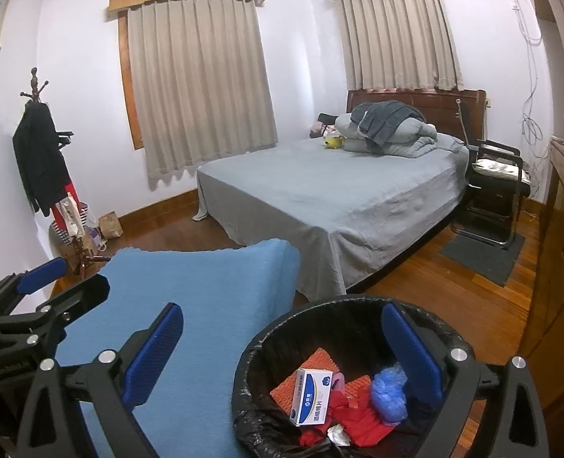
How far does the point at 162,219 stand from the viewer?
7.897ft

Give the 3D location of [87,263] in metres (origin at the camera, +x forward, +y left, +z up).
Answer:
(1.515, 1.554, -0.265)

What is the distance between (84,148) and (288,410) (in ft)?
8.850

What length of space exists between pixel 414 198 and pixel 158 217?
2.425 meters

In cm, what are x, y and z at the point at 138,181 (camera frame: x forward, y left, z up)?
(226.2, 151.2, 50.2)

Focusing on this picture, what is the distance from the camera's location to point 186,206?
2607mm

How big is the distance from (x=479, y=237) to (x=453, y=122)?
123.0 cm

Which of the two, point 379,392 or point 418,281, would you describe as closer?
point 379,392

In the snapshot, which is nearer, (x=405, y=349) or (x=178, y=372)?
(x=405, y=349)

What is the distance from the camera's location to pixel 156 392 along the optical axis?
0.952 ft

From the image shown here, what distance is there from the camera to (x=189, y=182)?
2575 millimetres

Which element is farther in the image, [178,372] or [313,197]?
[313,197]

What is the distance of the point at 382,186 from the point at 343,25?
2672 millimetres

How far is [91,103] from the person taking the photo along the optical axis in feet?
5.452

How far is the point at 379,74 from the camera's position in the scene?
7.394 feet

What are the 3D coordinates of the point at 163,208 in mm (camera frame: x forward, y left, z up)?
(2479, 1283, 224)

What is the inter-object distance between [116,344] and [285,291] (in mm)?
395

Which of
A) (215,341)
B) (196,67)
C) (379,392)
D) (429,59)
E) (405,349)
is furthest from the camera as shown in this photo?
(196,67)

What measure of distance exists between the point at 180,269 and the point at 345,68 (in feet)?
10.147

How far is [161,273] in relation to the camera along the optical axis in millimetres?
597

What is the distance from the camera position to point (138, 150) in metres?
2.159

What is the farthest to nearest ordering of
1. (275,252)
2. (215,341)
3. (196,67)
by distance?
(196,67), (275,252), (215,341)

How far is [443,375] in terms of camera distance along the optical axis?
0.064m
